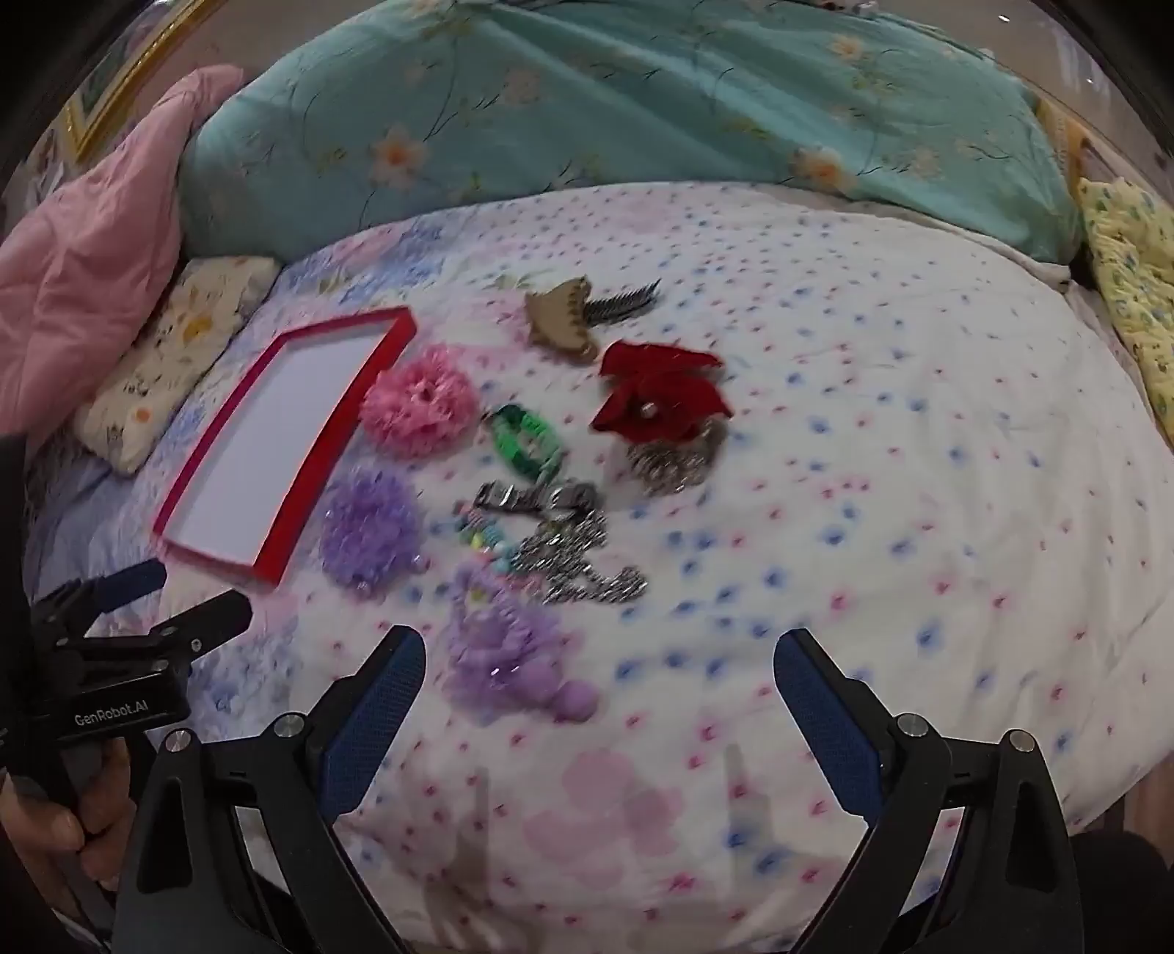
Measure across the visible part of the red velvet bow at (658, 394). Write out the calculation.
Real span ≈ 6.0 cm
Edges: (614, 390), (724, 402)
Span in pixels = √((724 − 614)² + (402 − 390)²) = 111 px
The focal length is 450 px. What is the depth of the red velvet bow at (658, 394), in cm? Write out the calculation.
Depth = focal length × real span / span in pixels = 450 × 6.0 / 111 = 24.3 cm
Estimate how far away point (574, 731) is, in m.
0.177
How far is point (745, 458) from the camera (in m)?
0.241
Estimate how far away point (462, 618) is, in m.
0.215
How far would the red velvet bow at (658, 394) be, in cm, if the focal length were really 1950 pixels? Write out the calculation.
Depth = focal length × real span / span in pixels = 1950 × 6.0 / 111 = 105.4 cm
